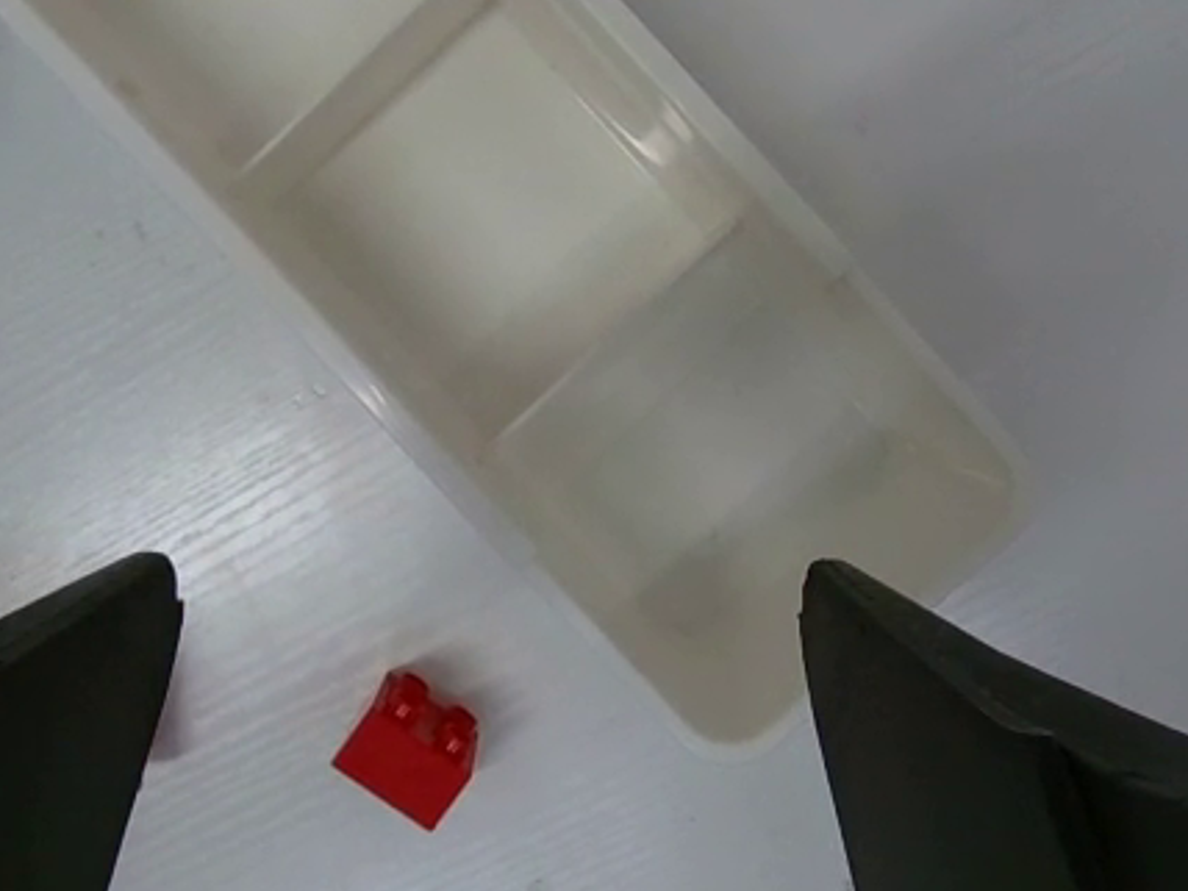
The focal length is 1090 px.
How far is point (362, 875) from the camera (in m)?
0.311
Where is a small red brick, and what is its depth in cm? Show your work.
Position in the image: (412, 748)
Opposite edges: (365, 715), (467, 783)
Size in the image = sqrt((467 - 365)^2 + (783 - 715)^2) = 123 px
Actual size: about 3.1 cm
Depth = focal length * actual size / size in the image = 1090 * 3.1 / 123 = 27.5 cm
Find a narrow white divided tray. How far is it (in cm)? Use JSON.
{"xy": [503, 204], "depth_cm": 29.0}
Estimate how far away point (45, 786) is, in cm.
11.1
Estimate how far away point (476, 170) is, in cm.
28.9
